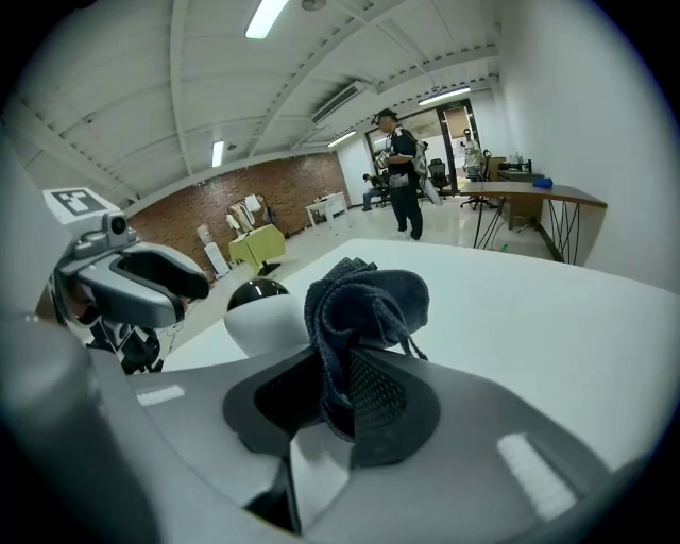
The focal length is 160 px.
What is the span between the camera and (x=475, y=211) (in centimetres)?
236.9

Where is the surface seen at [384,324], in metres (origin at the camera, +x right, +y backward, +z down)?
(0.029, -0.094, 0.036)

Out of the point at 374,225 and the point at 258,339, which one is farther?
the point at 374,225

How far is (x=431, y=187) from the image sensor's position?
1.62m

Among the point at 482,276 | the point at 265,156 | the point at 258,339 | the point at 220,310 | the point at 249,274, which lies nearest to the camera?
the point at 258,339

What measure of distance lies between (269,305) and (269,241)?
269.4 centimetres

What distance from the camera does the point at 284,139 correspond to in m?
3.62

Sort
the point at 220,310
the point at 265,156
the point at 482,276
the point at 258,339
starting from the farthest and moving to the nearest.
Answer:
1. the point at 265,156
2. the point at 220,310
3. the point at 482,276
4. the point at 258,339

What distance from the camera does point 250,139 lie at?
3.00m

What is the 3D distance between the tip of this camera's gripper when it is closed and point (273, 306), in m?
0.05

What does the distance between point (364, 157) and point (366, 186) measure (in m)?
0.95

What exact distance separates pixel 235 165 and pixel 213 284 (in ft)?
10.42

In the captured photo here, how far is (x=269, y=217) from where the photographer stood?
13.620 ft

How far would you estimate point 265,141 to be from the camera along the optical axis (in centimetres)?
333.1

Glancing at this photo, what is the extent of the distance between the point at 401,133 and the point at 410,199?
73.9 cm

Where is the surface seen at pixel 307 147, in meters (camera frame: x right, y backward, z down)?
(-0.983, -4.550, -3.962)

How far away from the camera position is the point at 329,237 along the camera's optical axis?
3463 millimetres

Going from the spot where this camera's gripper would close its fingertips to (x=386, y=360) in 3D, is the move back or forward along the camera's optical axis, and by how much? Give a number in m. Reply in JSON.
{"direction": "back", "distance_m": 0.030}

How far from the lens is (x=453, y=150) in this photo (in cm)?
321.3

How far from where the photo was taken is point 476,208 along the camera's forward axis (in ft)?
8.11

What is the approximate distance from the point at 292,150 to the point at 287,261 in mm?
3863

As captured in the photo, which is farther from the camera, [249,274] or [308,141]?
[308,141]

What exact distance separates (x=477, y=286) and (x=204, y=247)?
15.904ft

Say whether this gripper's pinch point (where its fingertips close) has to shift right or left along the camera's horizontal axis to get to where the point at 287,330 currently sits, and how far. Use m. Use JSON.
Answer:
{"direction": "left", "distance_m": 0.035}

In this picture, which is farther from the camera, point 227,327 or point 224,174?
point 224,174

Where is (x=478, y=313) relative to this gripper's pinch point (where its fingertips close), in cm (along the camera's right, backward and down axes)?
(17.4, -4.3, 0.3)

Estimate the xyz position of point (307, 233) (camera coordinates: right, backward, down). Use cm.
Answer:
(-84.1, -443.7, -94.9)
